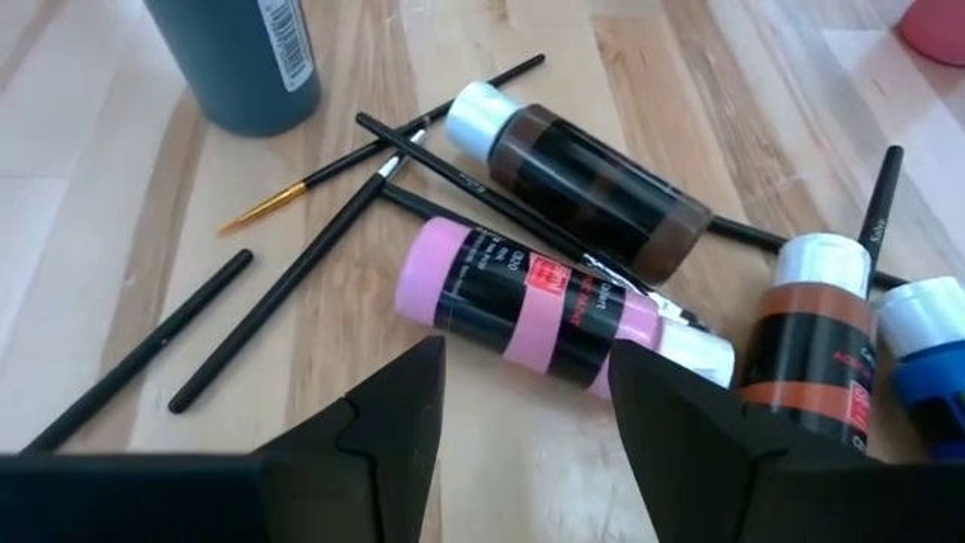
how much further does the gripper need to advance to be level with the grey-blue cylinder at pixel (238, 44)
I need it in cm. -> The grey-blue cylinder at pixel (238, 44) is 8.6 cm ahead.
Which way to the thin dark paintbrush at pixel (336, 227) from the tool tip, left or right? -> The answer is left.
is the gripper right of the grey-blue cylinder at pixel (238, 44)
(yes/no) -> yes
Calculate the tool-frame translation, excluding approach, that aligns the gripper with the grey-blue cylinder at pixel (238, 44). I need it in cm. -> In gripper coordinates, pointing the fingers straight at the grey-blue cylinder at pixel (238, 44) calls for a shift of 9.3 cm to the left and 7.0 cm up.
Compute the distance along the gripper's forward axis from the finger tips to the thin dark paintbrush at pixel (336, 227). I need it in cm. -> Around 7.8 cm to go.
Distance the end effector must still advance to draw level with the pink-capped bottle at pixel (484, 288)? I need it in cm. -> 3.5 cm or so.
